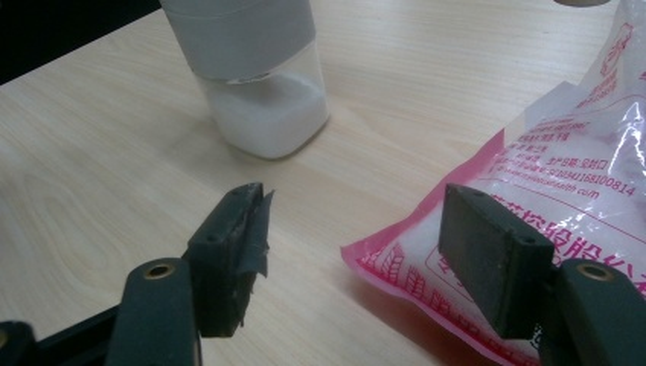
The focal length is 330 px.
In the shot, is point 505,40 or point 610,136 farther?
point 505,40

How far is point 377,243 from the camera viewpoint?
16.2cm

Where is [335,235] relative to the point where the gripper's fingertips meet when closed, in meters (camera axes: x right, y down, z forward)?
(-0.001, 0.023, 0.076)

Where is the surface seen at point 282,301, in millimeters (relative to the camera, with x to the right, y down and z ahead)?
(-20, 60, 167)

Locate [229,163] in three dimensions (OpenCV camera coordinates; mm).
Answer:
(-69, -14, 245)

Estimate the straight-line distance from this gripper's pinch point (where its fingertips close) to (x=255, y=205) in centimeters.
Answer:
4.4

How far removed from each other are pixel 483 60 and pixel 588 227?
22.3 centimetres

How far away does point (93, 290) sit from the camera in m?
0.190

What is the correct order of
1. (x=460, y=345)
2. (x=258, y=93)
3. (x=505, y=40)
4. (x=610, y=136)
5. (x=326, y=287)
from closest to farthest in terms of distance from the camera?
(x=610, y=136)
(x=460, y=345)
(x=326, y=287)
(x=258, y=93)
(x=505, y=40)

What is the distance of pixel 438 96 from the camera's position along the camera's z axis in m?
0.258

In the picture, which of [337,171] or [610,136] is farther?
[337,171]

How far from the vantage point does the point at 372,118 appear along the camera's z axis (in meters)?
0.253

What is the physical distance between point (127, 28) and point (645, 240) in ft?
1.983

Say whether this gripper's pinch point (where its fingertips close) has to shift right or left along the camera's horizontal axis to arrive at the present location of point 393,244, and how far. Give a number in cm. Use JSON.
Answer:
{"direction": "right", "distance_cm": 2.4}

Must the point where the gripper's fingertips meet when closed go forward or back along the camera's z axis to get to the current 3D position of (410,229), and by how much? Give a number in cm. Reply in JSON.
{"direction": "forward", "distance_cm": 3.6}

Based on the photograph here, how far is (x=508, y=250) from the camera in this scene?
0.225ft

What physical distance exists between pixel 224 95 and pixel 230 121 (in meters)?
0.021

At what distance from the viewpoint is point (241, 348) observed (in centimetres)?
15.5

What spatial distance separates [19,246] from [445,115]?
311 mm

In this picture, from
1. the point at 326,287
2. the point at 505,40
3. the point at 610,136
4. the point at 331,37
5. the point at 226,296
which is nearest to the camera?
the point at 226,296

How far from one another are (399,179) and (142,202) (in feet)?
0.585

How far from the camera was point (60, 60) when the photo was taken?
17.63 inches

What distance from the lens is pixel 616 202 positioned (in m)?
0.100

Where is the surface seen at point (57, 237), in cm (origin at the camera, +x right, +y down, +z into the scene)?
(-18.1, 3.7, 22.4)

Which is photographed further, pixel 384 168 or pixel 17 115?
pixel 17 115

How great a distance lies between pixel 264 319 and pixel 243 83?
0.427ft

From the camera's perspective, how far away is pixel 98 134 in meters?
0.304
